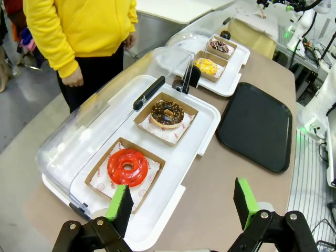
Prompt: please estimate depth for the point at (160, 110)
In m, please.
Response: 0.523m, roughly.

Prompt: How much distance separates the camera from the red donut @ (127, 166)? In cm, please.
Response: I'd say 41.7cm.

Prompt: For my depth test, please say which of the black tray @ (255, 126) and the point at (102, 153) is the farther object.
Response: The black tray @ (255, 126) lies farther out.

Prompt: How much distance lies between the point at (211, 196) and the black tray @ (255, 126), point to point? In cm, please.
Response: Around 29.9cm.

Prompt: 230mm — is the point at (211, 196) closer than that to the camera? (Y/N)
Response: N

